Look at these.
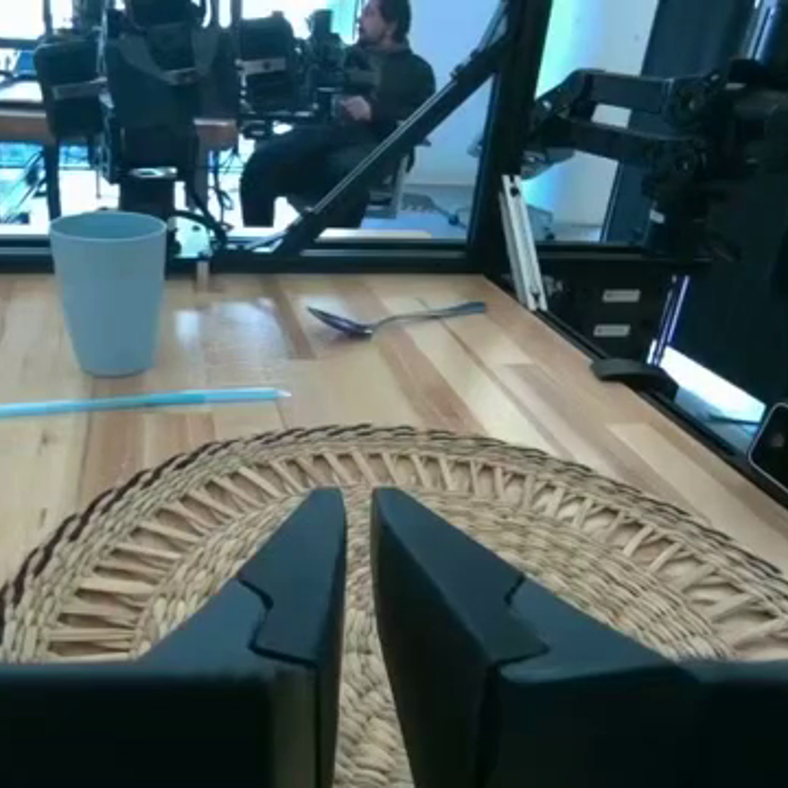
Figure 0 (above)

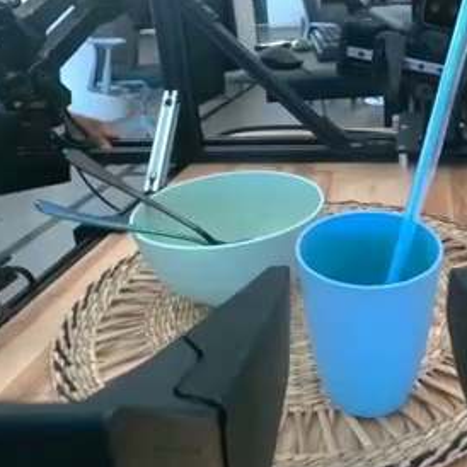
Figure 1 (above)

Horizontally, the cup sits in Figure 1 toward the right.
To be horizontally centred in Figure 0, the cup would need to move right.
